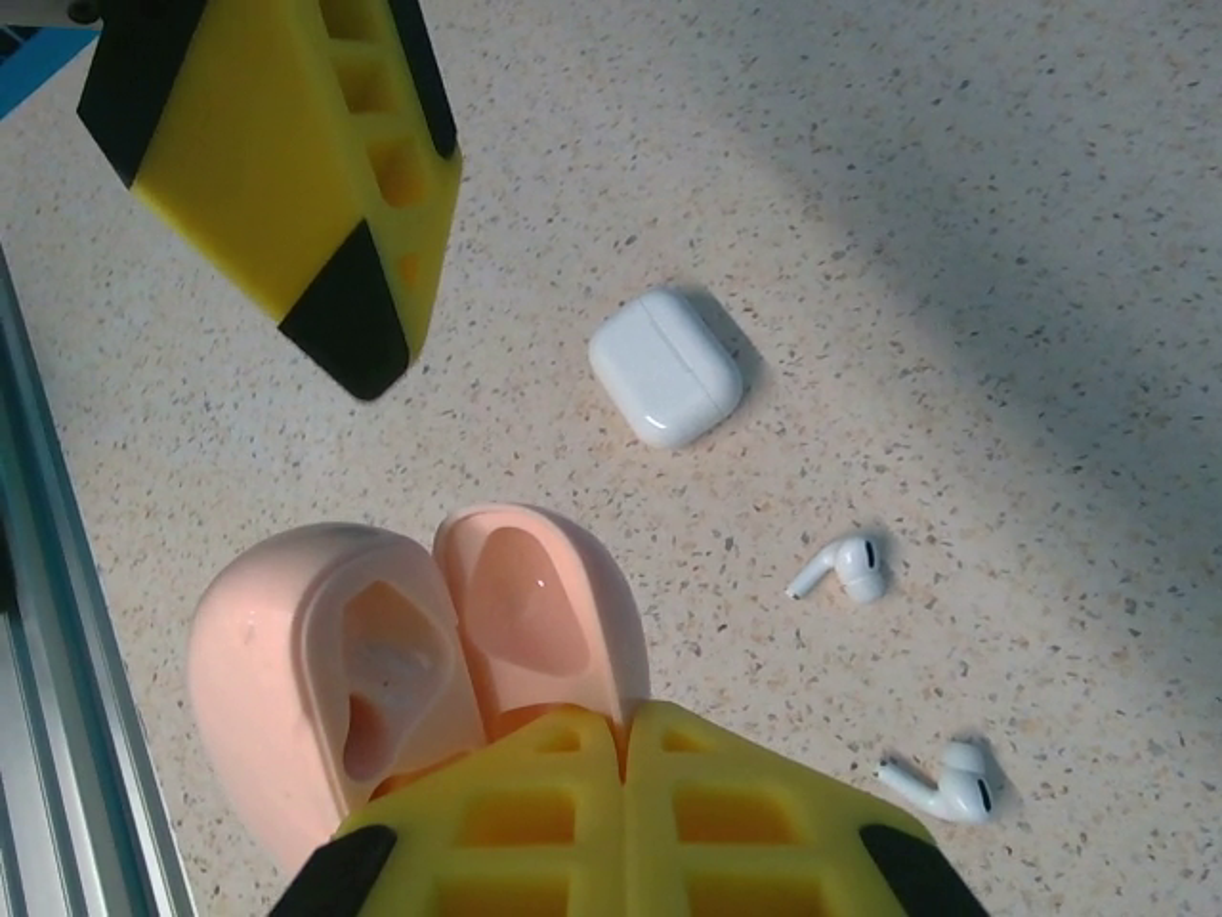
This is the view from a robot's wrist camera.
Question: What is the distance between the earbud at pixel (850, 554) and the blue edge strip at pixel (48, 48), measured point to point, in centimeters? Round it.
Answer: 63 cm.

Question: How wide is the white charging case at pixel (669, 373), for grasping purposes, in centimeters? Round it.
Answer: 4 cm.

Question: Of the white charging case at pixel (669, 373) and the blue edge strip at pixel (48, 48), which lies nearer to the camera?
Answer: The white charging case.

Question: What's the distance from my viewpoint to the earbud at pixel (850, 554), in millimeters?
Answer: 239 mm.

